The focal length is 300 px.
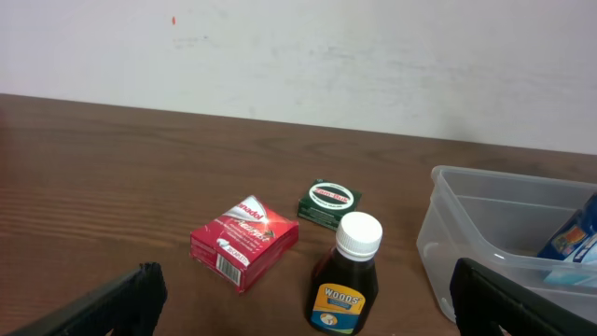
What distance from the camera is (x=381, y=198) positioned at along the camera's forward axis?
0.43m

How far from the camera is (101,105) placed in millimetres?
594

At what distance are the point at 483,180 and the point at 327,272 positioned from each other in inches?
8.10

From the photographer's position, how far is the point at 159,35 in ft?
1.75

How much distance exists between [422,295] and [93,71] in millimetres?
655

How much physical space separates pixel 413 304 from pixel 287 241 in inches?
5.39

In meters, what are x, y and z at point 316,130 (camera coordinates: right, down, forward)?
(0.031, -0.077, 0.612)

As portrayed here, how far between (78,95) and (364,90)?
1.835 feet

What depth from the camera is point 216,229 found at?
291 millimetres

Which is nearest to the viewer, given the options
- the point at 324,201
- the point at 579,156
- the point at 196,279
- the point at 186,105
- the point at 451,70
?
the point at 196,279

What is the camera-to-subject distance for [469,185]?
317mm

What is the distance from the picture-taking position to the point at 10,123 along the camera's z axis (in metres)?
0.49

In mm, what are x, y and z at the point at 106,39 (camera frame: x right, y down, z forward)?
(-348, -230, 536)

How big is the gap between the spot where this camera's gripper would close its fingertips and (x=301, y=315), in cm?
19.6

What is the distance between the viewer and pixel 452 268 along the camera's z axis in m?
0.27

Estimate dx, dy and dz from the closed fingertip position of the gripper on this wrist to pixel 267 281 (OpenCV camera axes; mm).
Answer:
(-32, 75, 197)

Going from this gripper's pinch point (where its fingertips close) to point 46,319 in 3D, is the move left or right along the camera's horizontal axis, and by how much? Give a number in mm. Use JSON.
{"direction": "left", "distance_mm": 50}

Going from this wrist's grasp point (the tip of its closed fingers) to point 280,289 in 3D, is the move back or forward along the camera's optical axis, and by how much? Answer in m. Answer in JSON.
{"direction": "forward", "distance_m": 0.191}

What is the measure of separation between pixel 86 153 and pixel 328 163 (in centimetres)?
36.9

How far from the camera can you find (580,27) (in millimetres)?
526

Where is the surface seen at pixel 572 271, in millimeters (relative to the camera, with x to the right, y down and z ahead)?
(186, 70, 206)

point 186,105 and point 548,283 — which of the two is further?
point 186,105

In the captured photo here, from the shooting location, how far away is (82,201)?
35.7cm

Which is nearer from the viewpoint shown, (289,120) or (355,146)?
(355,146)

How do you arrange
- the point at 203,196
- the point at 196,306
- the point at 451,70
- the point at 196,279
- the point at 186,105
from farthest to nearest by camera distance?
the point at 186,105
the point at 451,70
the point at 203,196
the point at 196,279
the point at 196,306

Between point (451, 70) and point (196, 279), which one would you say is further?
point (451, 70)

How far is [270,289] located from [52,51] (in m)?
0.60
